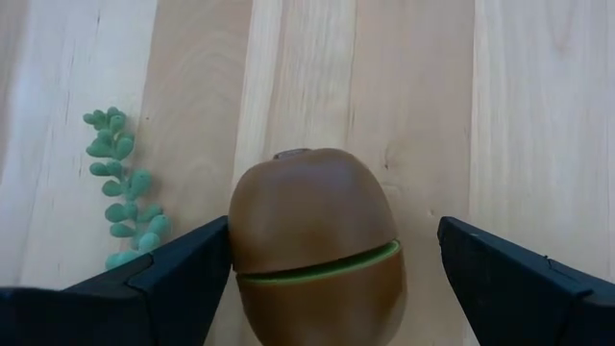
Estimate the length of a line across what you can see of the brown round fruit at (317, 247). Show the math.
Real span ~ 5.3 cm
Opposite edges: (231, 251), (401, 245)
Apparent span = sqrt((401 - 231)**2 + (251 - 245)**2) = 170 px
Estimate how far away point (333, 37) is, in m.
0.135
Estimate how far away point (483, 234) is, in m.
0.089
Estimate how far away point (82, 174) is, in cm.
14.4
